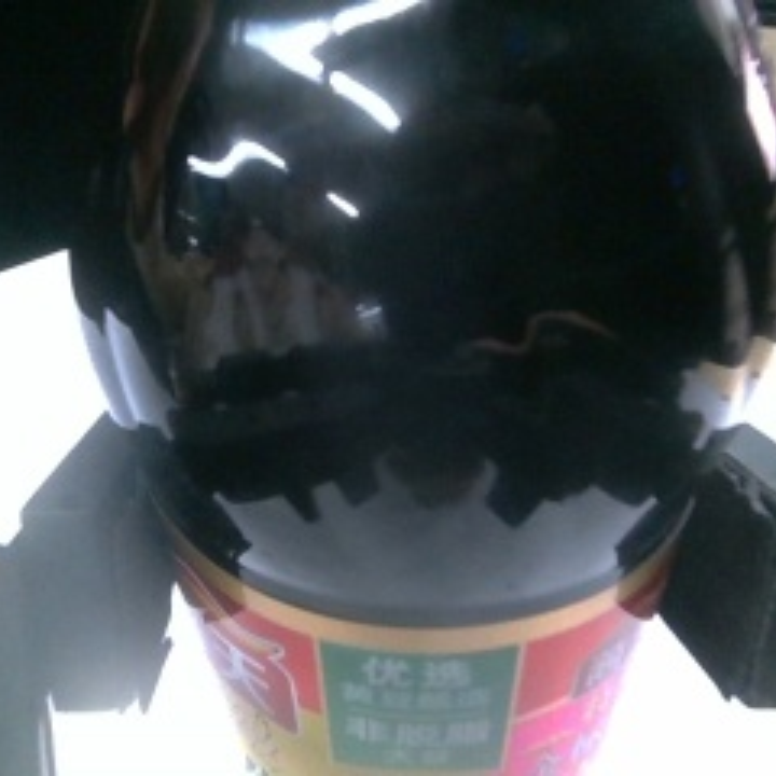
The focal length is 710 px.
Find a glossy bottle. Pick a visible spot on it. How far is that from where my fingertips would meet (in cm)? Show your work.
Where the fingertips would meet: pixel (397, 428), depth: about 11.2 cm
Glossy bottle: pixel (434, 250), depth: about 4.8 cm
Ahead = object depth - fingertip depth = 4.8 - 11.2 = -6.4 cm
Right of the fingertips: about -0.2 cm
Down from the fingertips: about -1.6 cm
Straight-line distance = sqrt(ahead^2 + right^2 + down^2) = sqrt((-6.4)^2 + (-0.2)^2 + (-1.6)^2) = 6.6 cm
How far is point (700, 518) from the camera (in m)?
0.086
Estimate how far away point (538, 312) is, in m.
0.049
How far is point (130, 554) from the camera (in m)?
0.079
